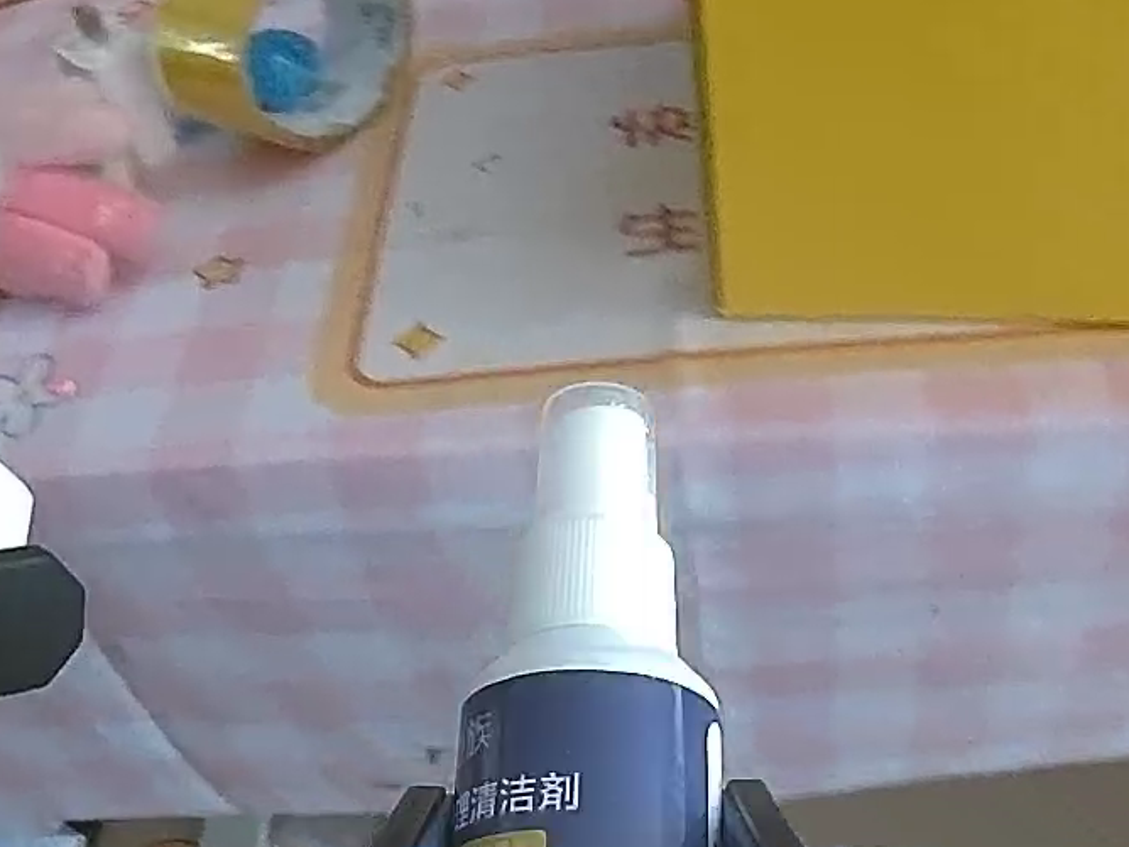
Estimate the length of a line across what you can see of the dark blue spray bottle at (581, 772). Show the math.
True size: about 2.8 cm
Edge pixels: (455, 772), (724, 774)
Size in pixels = sqrt((724 - 455)^2 + (774 - 772)^2) = 269 px
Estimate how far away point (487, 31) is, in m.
0.488
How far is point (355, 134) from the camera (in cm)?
44.0
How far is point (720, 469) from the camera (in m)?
0.321
